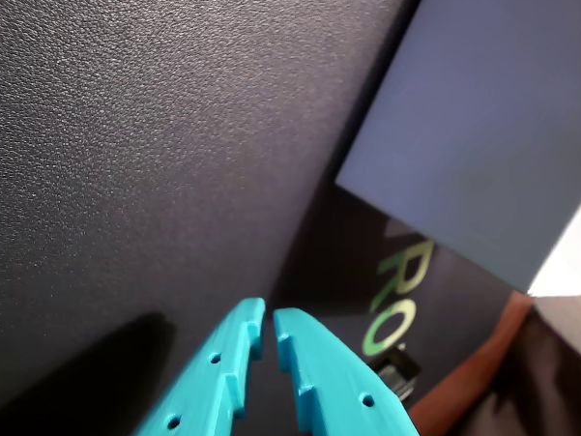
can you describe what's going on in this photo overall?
a close-up, tilted view shows a dark, leathery-textured surface on the left and a flat grey-blue panel at the upper right. between them is a dark area with some printed lettering, and there's a reddish-orange strip near the lower right. two light blue gripper fingers poke in from the bottom.

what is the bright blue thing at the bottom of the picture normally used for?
it's used for gripping and picking things up.

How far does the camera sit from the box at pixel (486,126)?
around 11.4 cm

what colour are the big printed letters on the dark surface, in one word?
green

